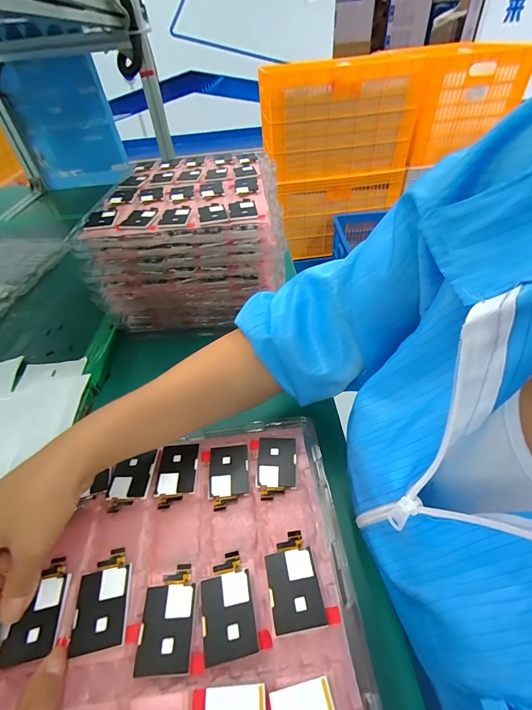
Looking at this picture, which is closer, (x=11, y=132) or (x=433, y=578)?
(x=433, y=578)

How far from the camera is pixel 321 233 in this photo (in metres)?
1.575

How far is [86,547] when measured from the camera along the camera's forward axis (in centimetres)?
25.5

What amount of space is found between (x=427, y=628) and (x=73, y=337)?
50.7 centimetres

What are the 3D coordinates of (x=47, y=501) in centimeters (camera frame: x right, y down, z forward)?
(-14.6, 9.8, 21.6)

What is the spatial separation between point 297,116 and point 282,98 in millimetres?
84

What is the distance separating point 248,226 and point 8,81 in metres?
0.914

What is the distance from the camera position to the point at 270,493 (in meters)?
0.272

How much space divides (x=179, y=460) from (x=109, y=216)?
1.054 ft

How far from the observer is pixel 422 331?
20.1 centimetres

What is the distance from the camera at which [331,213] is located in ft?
4.980

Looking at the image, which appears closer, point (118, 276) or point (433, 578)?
point (433, 578)

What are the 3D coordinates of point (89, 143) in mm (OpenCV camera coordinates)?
(-537, -641, 983)

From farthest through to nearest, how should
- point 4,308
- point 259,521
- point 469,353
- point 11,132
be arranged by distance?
point 11,132
point 4,308
point 259,521
point 469,353

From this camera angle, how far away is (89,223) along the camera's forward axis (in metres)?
0.393

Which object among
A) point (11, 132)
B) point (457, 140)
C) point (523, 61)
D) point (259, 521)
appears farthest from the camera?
point (457, 140)

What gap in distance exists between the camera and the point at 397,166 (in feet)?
4.401

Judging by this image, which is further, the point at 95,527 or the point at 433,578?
the point at 95,527

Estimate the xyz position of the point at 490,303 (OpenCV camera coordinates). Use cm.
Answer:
(9.7, -2.2, 14.0)

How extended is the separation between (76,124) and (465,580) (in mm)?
1270

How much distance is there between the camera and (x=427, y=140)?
1303mm

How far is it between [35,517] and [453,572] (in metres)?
0.256

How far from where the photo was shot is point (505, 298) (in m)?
0.135
